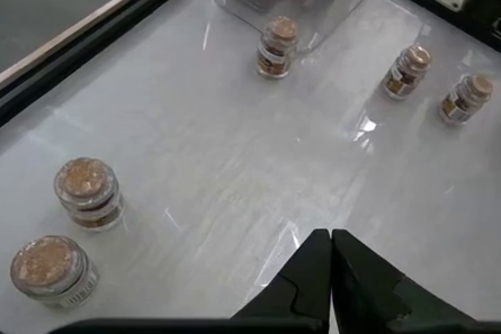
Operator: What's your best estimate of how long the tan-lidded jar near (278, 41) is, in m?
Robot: around 0.066 metres
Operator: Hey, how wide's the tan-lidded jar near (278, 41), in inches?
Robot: around 1.5 inches
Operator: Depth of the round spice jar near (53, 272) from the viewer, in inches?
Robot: around 8.7 inches
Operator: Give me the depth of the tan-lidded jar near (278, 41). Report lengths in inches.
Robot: around 15.2 inches
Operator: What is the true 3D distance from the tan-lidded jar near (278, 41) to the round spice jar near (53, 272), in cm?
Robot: around 29.3 centimetres
